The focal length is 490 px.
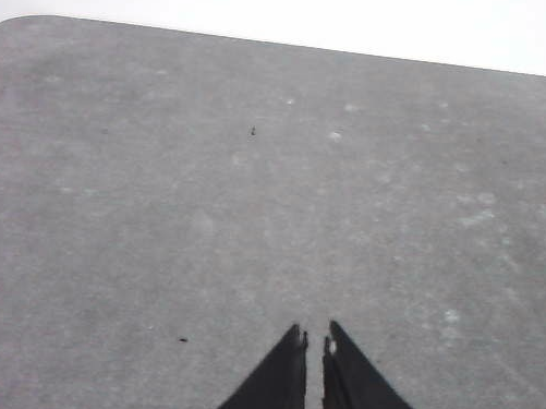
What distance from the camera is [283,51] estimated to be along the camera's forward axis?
0.677 metres

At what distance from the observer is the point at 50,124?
442 mm

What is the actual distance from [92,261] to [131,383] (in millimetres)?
94

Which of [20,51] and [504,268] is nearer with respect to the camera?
[504,268]

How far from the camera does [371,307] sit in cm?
28.5

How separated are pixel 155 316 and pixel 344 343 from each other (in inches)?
7.02

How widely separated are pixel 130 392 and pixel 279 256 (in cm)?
12.3

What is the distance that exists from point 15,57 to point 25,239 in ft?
1.102

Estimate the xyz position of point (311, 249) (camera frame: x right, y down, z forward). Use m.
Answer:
(0.025, 0.030, 0.327)

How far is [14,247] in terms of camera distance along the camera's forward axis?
309mm

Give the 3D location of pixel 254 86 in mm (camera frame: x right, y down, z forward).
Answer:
(-20, -131, 560)

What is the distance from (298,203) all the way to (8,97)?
0.297 m

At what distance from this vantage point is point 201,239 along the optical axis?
328 mm

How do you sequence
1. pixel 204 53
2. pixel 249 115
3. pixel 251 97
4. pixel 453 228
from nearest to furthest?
1. pixel 453 228
2. pixel 249 115
3. pixel 251 97
4. pixel 204 53

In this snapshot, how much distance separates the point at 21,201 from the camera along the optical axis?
13.67 inches

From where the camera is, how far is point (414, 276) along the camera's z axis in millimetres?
311

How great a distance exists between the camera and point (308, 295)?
29.1cm

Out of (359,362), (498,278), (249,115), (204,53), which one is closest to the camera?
(359,362)

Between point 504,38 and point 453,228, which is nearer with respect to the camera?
point 453,228

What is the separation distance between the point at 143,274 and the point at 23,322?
64 millimetres

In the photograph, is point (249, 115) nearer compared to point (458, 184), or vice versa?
point (458, 184)

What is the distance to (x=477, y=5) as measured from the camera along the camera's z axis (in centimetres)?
65.0

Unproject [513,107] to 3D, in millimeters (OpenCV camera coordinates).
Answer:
(288, -116, 578)
